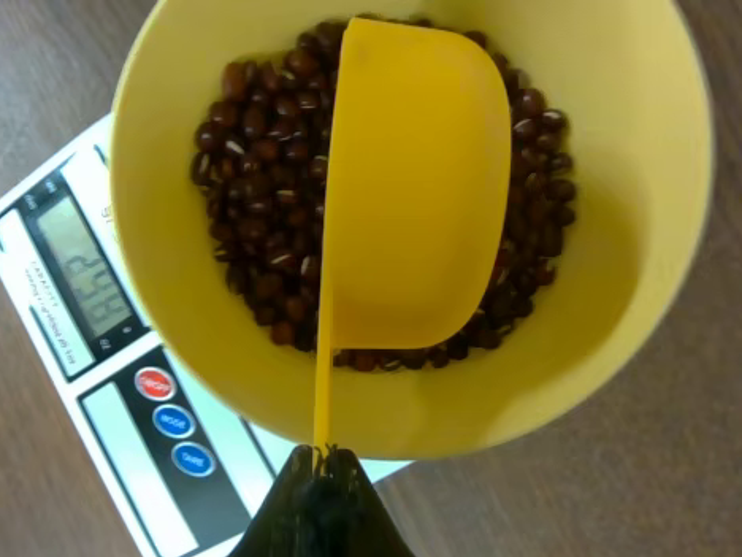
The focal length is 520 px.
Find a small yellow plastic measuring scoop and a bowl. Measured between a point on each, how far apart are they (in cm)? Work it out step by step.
Small yellow plastic measuring scoop: at (419, 151), depth: about 9.6 cm
Bowl: at (260, 373), depth: about 12.1 cm
Difference across the image: about 5.6 cm
Depth difference = 12.1 - 9.6 = 2.5 cm
Total distance = sqrt(difference across the image^2 + depth difference^2) = sqrt(5.6^2 + 2.5^2) = 6.1 cm
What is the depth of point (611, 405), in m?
0.173
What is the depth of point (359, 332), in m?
0.101
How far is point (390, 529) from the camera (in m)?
0.064
